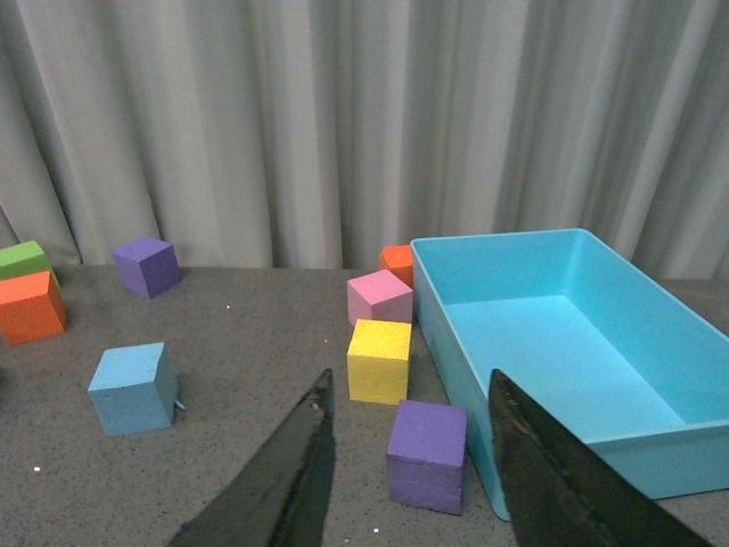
**Question:** Give the straight-line distance between the pink cube at pixel column 378, row 296 and the tool tip. Reply in plain English.
**Answer:** Approximately 426 mm.

**Question:** How far is it, along the gripper's heading, from the fingertips to the yellow cube at pixel column 378, row 356? Reply in plain English.
**Answer:** About 259 mm along the axis.

**Question:** What translation, sideways and vertical only, points the jaws at the blue block at pixel column 132, row 388? Reply in plain English.
**Answer:** Move the gripper 218 mm left and 218 mm down.

**Question:** Along the approach direction, how far must the gripper still advance to reach the blue block at pixel column 132, row 388? Reply in plain English.
**Answer:** 226 mm ahead.

